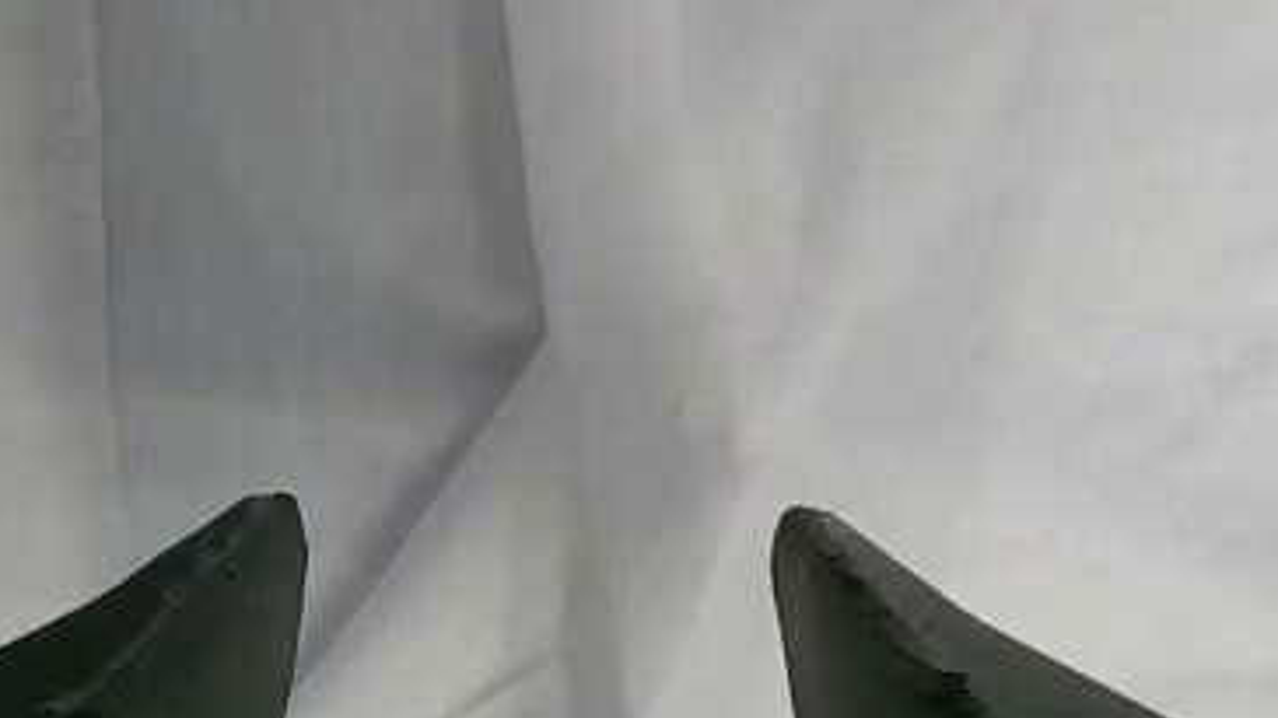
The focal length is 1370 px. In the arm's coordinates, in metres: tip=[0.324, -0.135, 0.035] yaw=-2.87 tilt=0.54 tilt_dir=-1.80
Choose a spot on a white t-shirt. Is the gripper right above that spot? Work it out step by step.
White t-shirt: at (575, 47)
Going straight down, the gripper lands at: (486, 456)
Gap right in the picture ≈ 0.011 m
Gap up in the picture ≈ 0.050 m
Picture right, in the arm's axes = (cos(yaw), sin(yaw)) = (cos(-2.87), sin(-2.87)) = (-0.963, -0.268)
Picture up, in the arm's axes = (-sin(yaw), cos(yaw)) = (0.268, -0.963)
Move = gap right × picture right + gap up × picture up = 0.011 × (-0.963, -0.268) + 0.050 × (0.268, -0.963) = (0.003, -0.051) m
Target = tip + move = (0.324, -0.135) + (0.003, -0.051) = (0.327, -0.186) m
Length of the move = √(0.003² + (-0.051)²) = 0.051 m
Lined up (within 0.02 m)? 0.051 ≥ 0.02, so no
